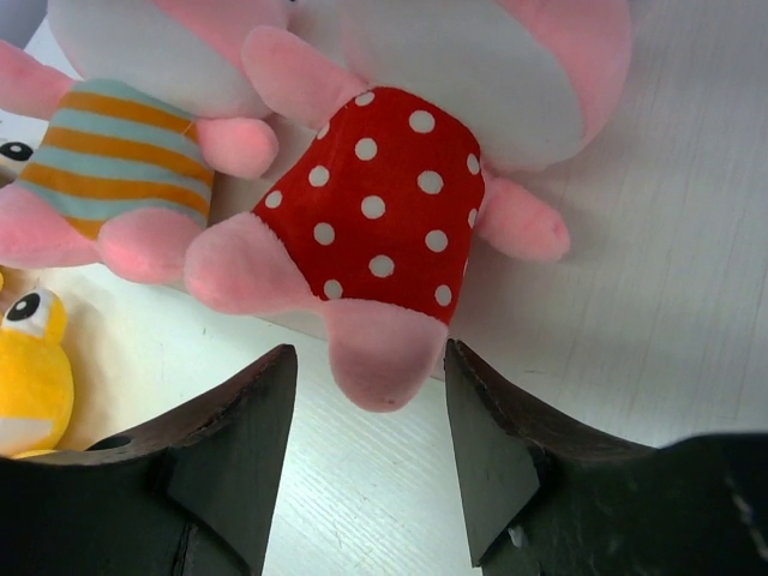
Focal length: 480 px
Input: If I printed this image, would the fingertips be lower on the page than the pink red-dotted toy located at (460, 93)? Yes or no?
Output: Yes.
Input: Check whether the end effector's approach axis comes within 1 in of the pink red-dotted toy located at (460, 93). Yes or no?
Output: no
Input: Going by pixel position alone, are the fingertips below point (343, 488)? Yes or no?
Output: No.
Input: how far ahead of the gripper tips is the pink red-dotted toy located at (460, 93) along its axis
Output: Still 63 mm.
